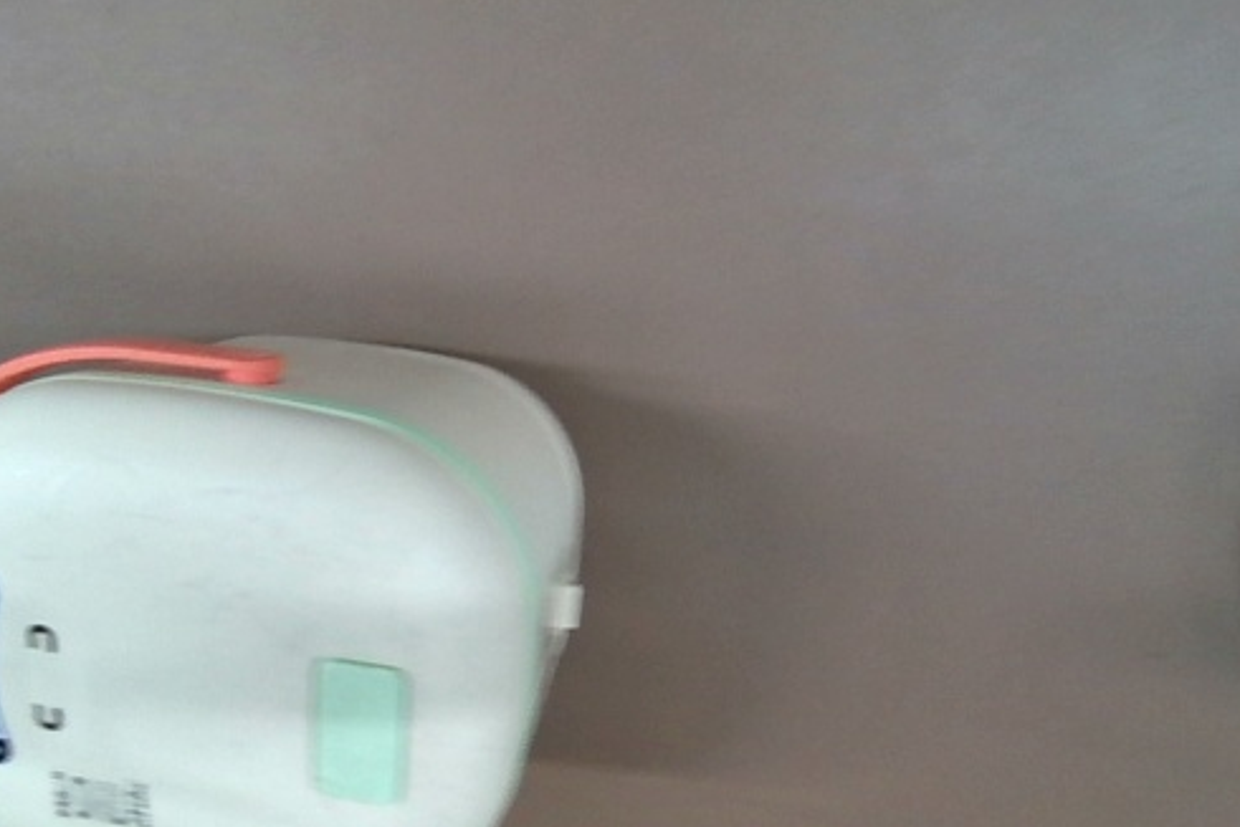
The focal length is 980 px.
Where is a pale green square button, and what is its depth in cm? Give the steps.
Pixel: (360, 699)
Opposite edges: (315, 730), (408, 730)
Size in pixels = 408 − 315 = 93 px
Actual size ≈ 2.7 cm
Depth = focal length × actual size ÷ size in pixels = 980 × 2.7 ÷ 93 = 28.5 cm
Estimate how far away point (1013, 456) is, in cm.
40.7
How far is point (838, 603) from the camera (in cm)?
43.8
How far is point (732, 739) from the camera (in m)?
0.466
